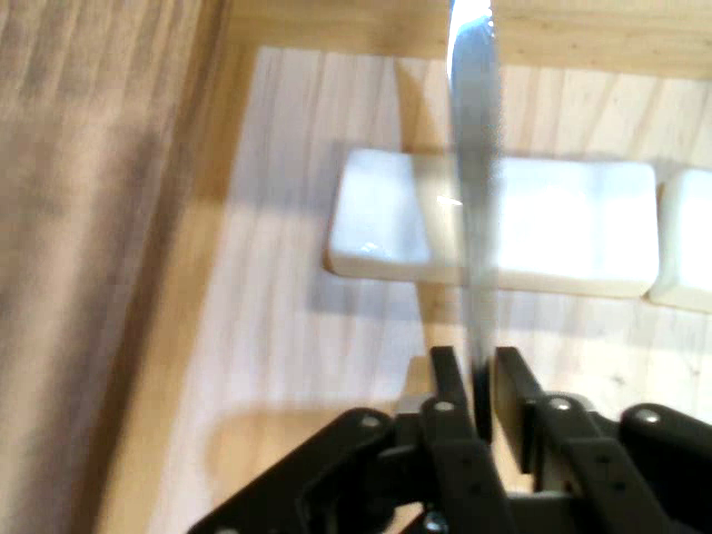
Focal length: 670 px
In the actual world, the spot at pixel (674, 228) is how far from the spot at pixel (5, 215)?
About 194 mm
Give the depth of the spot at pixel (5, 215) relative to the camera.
About 142 mm
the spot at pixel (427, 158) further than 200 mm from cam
Yes
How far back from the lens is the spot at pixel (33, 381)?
About 132 mm
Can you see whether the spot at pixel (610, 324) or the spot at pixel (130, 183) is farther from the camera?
The spot at pixel (610, 324)
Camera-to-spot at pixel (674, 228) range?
About 221 mm
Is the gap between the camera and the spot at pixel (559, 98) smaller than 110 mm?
No
